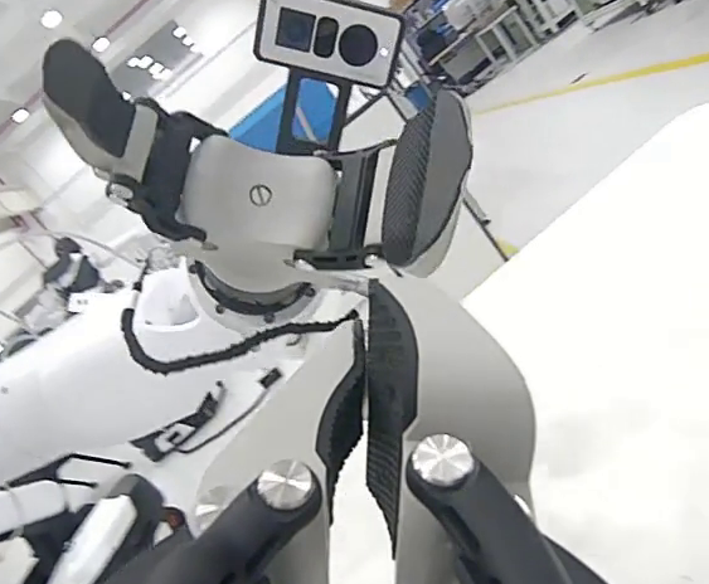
Of the surface at <158, 130> and the surface at <683, 413>, the one sitting further away is the surface at <683, 413>.
Subtracting the depth of the surface at <514, 433> from that of the surface at <341, 543> gives 12 inches.
For the surface at <631, 54> versus the surface at <508, 569>, the deeper object is the surface at <631, 54>.
The distance from the camera to the surface at <623, 102> is 117 inches.
The vector from the surface at <158, 130> to the surface at <683, 413> has a length of 11 inches.
